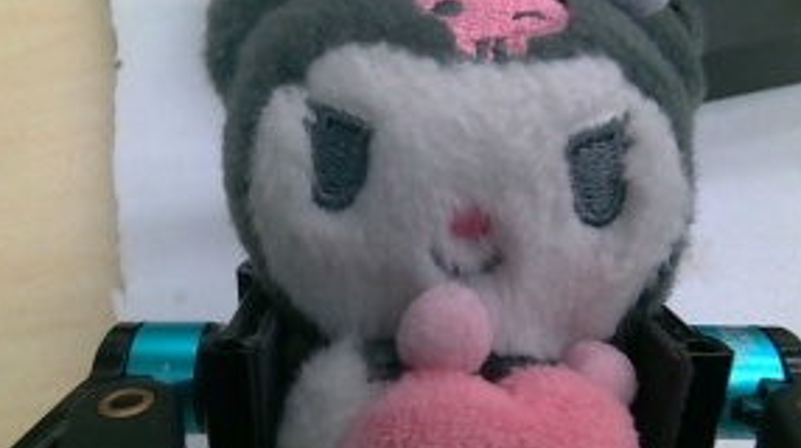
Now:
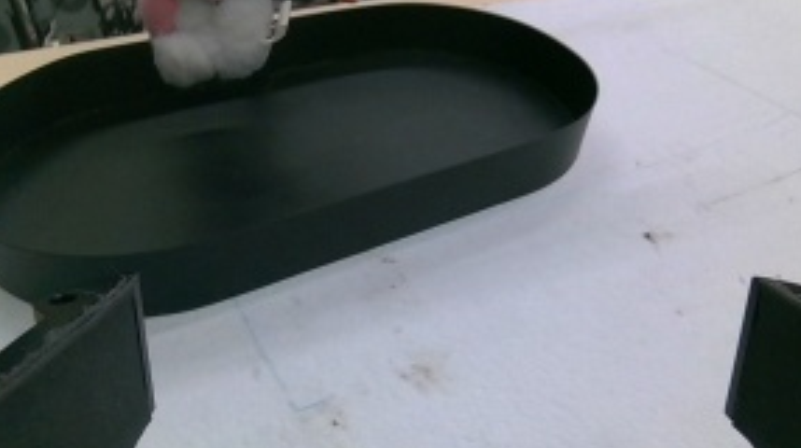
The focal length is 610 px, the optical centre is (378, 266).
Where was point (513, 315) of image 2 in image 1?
[779, 214]
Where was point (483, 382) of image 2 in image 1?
[743, 277]
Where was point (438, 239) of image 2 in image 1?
[705, 118]
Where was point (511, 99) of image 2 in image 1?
out of view
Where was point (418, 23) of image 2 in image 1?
out of view
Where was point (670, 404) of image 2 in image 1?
out of view
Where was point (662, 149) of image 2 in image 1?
out of view
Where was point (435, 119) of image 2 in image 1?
out of view
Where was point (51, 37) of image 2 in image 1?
out of view
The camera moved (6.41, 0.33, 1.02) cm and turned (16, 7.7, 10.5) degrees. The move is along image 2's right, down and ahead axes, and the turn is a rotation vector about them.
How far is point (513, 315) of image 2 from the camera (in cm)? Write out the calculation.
Match in image 1: (779, 214)
Lens distortion: small
Without the rotation = (779, 214) rotated by (-16, -7.7, -10.5) degrees = (671, 322)
Parallax in x = 671 - 513 = 158 px
Pixels from centre = 671 - 378 = 293 px
Depth = (focal length × move right - pixels from centre × move ahead) / parallax = (610 × 6.41 - 293 × 1.02) / 158 = (3910.1 - 298.86) / 158 = 3611.24 / 158 = 22.9 cm
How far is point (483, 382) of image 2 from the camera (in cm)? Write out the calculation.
Match in image 1: (743, 277)
Lens distortion: small
Without the rotation = (743, 277) rotated by (-16, -7.7, -10.5) degrees = (659, 387)
Parallax in x = 659 - 483 = 176 px
Pixels from centre = 659 - 378 = 281 px
Depth = (focal length × move right - pixels from centre × move ahead) / parallax = (610 × 6.41 - 281 × 1.02) / 176 = (3910.1 - 286.62) / 176 = 3623.48 / 176 = 20.6 cm
